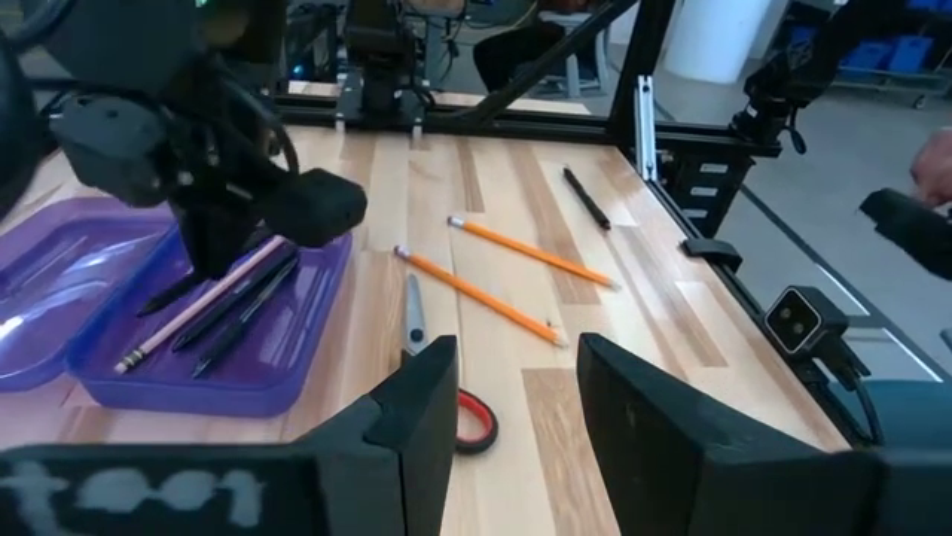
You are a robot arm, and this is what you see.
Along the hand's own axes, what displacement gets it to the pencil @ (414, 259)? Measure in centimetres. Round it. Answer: Left 7 cm; down 9 cm; forward 33 cm
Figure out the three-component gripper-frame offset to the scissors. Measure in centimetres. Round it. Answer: Left 2 cm; down 15 cm; forward 15 cm
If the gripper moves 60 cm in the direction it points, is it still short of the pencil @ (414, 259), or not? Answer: No
